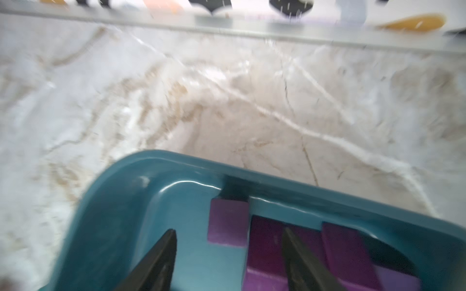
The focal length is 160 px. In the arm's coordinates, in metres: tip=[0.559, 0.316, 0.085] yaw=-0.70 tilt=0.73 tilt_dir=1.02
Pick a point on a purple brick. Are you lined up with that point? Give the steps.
Purple brick: pixel (228, 216)
Where the gripper would land, going straight down: (235, 228)
Offset right in the image ≈ -0.005 m
Offset up in the image ≈ 0.008 m
Image right, in the arm's axes = (cos(yaw), sin(yaw)) = (cos(-0.70), sin(-0.70)) = (0.765, -0.644)
Image up, in the arm's axes = (-sin(yaw), cos(yaw)) = (0.644, 0.765)
Move = offset right × image right + offset up × image up = -0.005 × (0.765, -0.644) + 0.008 × (0.644, 0.765) = (0.001, 0.009) m
Target = tip + move = (0.559, 0.316) + (0.001, 0.009) = (0.560, 0.325) m
Distance to move = √(0.001² + 0.009²) = 0.009 m
Lined up (within 0.02 m)? 0.009 < 0.02, so yes
